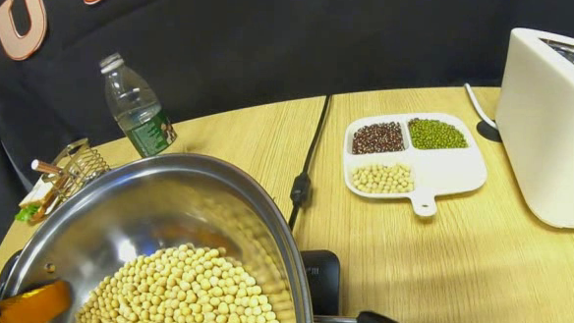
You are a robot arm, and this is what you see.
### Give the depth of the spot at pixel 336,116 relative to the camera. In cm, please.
45.0 cm.

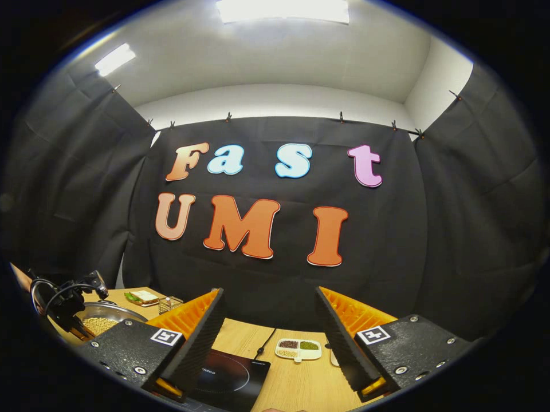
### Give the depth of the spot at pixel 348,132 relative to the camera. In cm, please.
83.7 cm.

